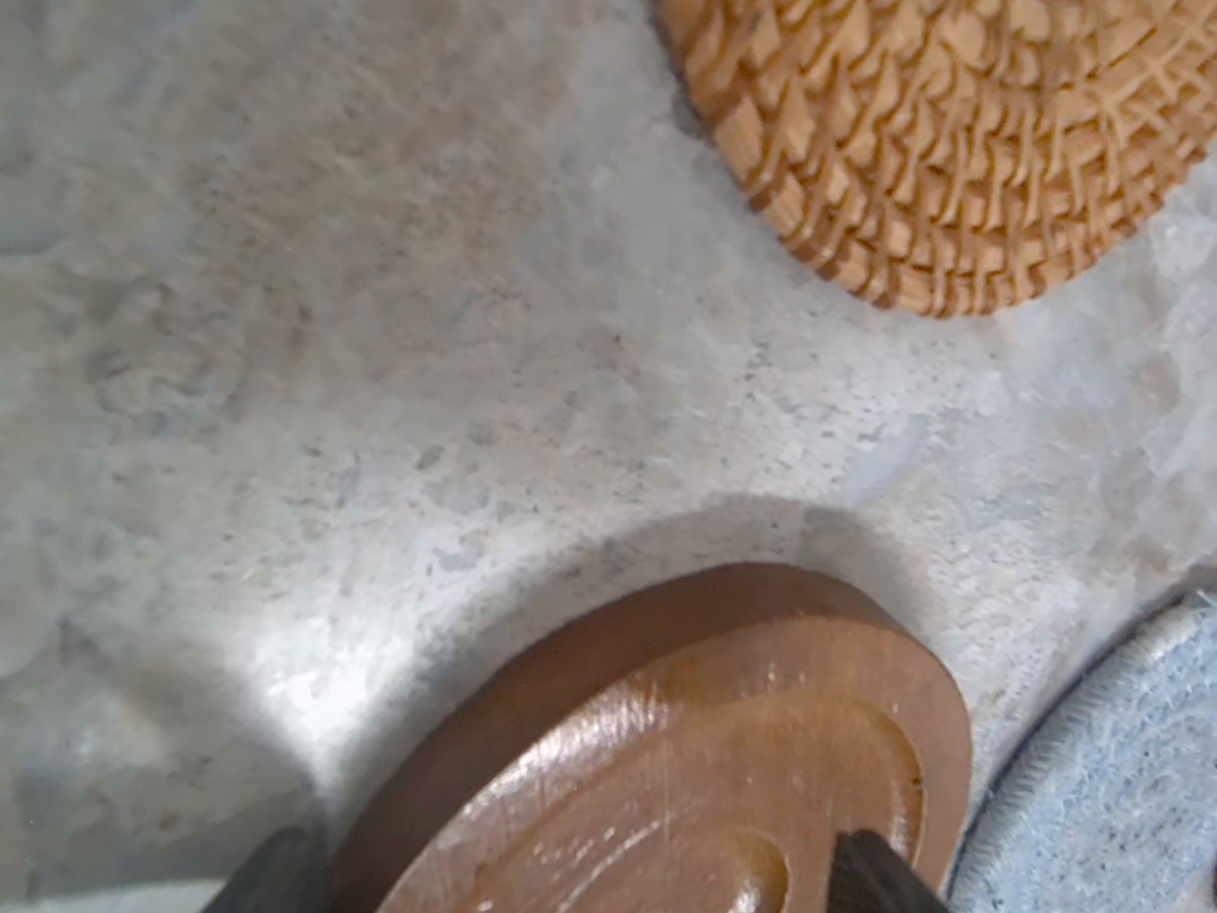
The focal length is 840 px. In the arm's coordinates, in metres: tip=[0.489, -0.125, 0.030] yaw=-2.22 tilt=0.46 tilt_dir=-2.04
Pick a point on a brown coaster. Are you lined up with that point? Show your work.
Brown coaster: at (578, 875)
Going straight down, the gripper lands at: (551, 829)
Gap right in the image ≈ 0.004 m
Gap up in the image ≈ -0.011 m
Image right, in the arm's axes = (cos(yaw), sin(yaw)) = (cos(-2.22), sin(-2.22)) = (-0.605, -0.797)
Image up, in the arm's axes = (-sin(yaw), cos(yaw)) = (0.797, -0.605)
Move = gap right × image right + gap up × image up = 0.004 × (-0.605, -0.797) + (-0.011) × (0.797, -0.605) = (-0.011, 0.003) m
New position = tip + move = (0.489, -0.125) + (-0.011, 0.003) = (0.478, -0.122) m
Distance to move = √((-0.011)² + 0.003²) = 0.011 m
Lined up (within 0.02 m)? 0.011 < 0.02, so yes
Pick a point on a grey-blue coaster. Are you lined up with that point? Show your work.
Grey-blue coaster: at (1123, 796)
Going straight down, the gripper lands at: (551, 829)
Gap right in the image ≈ 0.137 m
Gap up in the image ≈ -0.063 m, ignoring height (the point only appears above the landing spot because of the viewpoint)
Image right, in the arm's axes = (cos(yaw), sin(yaw)) = (cos(-2.22), sin(-2.22)) = (-0.605, -0.797)
Image up, in the arm's axes = (-sin(yaw), cos(yaw)) = (0.797, -0.605)
Move = gap right × image right + gap up × image up = 0.137 × (-0.605, -0.797) + (-0.063) × (0.797, -0.605) = (-0.133, -0.071) m
New position = tip + move = (0.489, -0.125) + (-0.133, -0.071) = (0.356, -0.196) m
Distance to move = √((-0.133)² + (-0.071)²) = 0.151 m
Lined up (within 0.02 m)? 0.151 ≥ 0.02, so no
